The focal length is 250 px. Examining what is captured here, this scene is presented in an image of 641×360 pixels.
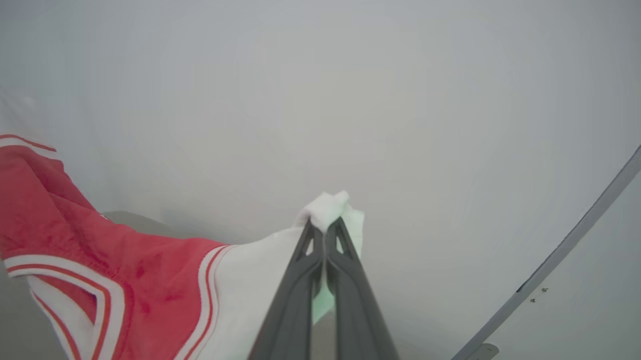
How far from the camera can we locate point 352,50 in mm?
401

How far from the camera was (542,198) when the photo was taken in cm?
39.9

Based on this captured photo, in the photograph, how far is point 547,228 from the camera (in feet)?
1.37

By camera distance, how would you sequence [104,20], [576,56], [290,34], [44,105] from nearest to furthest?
1. [576,56]
2. [290,34]
3. [104,20]
4. [44,105]

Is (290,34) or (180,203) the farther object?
(180,203)

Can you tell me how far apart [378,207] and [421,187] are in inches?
3.80

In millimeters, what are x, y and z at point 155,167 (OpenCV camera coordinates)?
(-472, -34, 707)

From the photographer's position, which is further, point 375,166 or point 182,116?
point 182,116

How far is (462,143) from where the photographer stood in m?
0.41

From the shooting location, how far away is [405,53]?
1.237ft

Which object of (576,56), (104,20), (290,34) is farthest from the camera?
(104,20)

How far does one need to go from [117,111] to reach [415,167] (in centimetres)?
77.4

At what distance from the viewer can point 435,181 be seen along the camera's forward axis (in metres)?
0.45

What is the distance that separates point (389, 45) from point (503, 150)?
0.25m

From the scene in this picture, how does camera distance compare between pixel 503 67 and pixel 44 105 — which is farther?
pixel 44 105

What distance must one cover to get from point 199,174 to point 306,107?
37.1 centimetres

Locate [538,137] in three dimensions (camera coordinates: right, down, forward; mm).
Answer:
(333, -63, 366)

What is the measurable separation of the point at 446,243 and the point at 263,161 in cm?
42.5

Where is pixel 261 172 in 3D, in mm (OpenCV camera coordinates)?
(-136, -15, 581)

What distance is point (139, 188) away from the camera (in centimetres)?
78.2

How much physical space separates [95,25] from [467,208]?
3.005ft

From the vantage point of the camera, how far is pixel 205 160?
2.061 feet

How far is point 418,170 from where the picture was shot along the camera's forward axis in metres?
0.45
